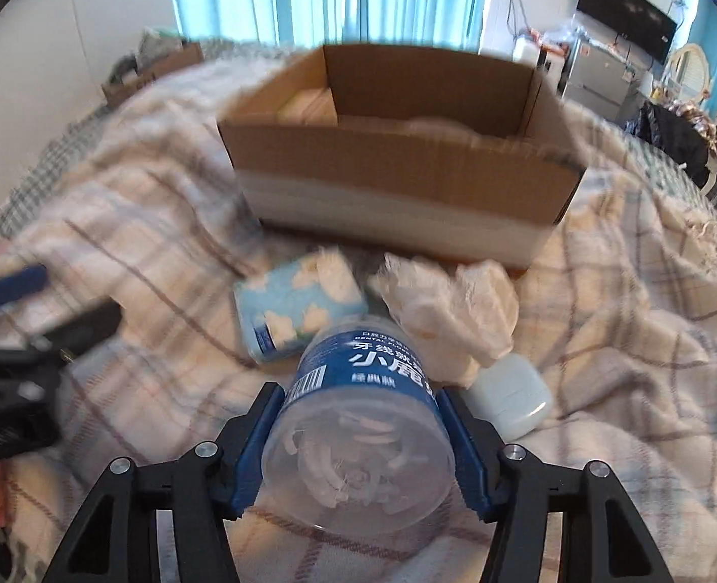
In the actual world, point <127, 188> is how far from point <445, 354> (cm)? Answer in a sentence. I'd say 28.1 cm.
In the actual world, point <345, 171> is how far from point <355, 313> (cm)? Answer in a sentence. I'd say 8.0 cm.
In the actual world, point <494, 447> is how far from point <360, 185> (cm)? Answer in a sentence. I'd say 14.9 cm.
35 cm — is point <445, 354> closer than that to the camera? Yes.
